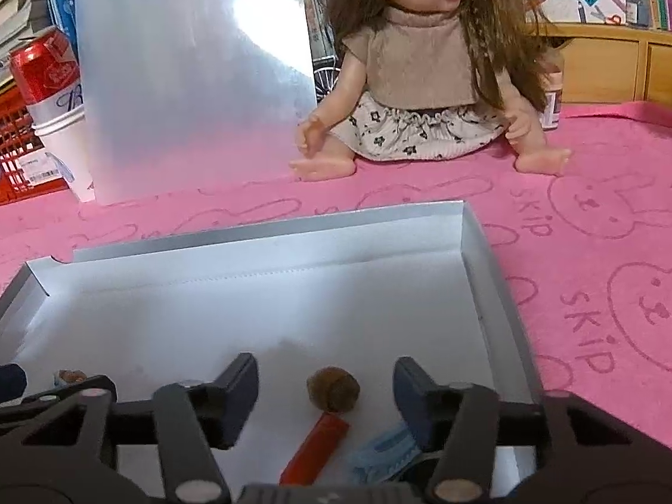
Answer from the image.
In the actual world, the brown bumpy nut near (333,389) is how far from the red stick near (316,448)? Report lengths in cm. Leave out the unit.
2.5
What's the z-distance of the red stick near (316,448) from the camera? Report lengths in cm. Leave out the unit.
16.1
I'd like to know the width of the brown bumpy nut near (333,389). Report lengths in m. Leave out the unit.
0.022
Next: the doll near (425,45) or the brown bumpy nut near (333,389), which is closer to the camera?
brown bumpy nut
